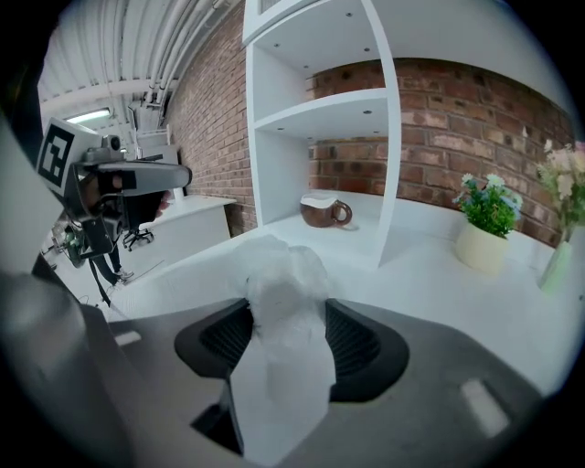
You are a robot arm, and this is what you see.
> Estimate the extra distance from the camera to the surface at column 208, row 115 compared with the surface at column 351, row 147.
About 42.4cm.
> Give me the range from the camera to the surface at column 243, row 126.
About 66.7cm.
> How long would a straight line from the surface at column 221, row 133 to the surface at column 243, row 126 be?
About 28.0cm.
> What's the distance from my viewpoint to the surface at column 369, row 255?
About 20.8cm.
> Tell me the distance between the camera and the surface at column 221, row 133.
About 81.1cm.
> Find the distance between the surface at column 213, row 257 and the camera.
About 24.5cm.
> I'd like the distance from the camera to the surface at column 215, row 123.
About 81.8cm.
